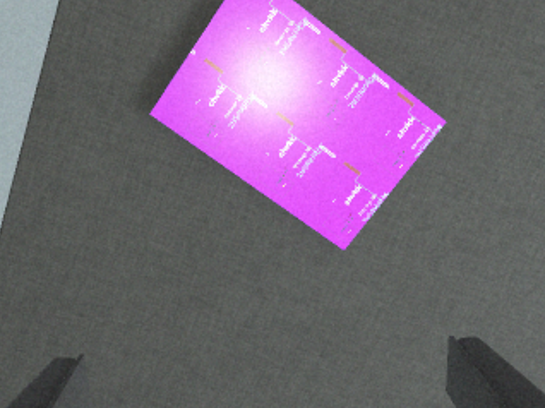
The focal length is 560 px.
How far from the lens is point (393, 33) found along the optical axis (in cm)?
39.7

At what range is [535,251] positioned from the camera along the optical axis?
1.442 feet

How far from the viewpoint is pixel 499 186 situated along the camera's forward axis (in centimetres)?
42.6

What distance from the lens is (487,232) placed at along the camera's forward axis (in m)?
0.43

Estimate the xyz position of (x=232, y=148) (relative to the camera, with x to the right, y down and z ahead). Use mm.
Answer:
(-28, -39, 398)

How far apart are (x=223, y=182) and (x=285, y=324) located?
126 millimetres

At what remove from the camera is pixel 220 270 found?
0.43 meters

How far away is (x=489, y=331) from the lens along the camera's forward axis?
45.5 centimetres

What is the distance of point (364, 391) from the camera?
18.31 inches

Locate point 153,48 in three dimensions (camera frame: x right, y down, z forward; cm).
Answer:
(-8.3, -10.7, 39.4)

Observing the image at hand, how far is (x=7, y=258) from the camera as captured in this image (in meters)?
0.43
